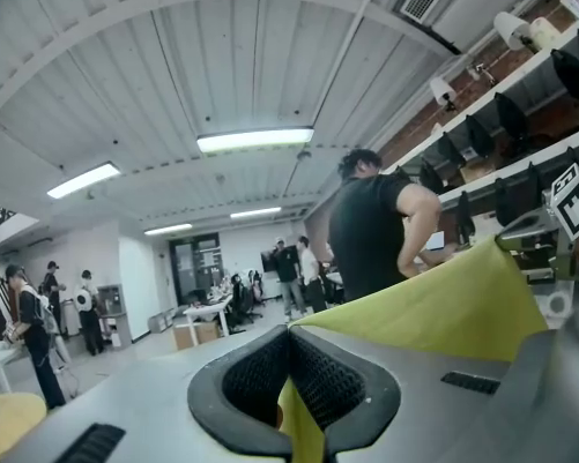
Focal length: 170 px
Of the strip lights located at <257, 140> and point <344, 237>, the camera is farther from the strip lights located at <257, 140>.
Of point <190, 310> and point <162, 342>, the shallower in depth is point <190, 310>.
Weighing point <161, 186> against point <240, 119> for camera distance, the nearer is point <240, 119>.
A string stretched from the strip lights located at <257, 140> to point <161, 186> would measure 6.8 ft.
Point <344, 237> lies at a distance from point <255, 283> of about 11.9 ft.
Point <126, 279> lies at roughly 9.3 ft from the camera.
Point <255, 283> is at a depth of 13.2 ft.
